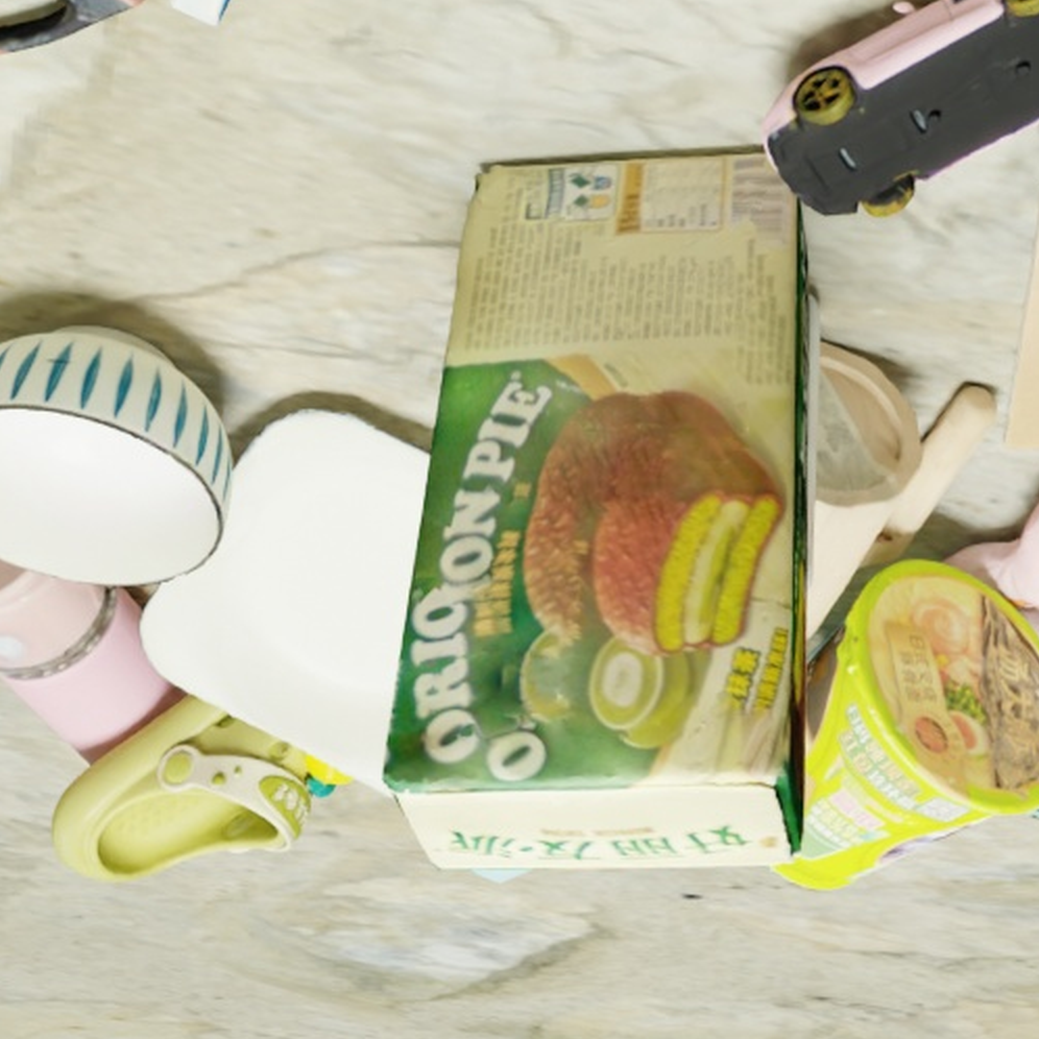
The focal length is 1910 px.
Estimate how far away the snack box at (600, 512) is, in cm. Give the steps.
Opposite edges: (609, 155), (591, 864)
Actual size ≈ 22.5 cm
Apparent size = √((609 - 591)² + (864 - 155)²) = 709 px
Distance from the camera = focal length × actual size / apparent size = 1910 × 22.5 / 709 = 60.6 cm
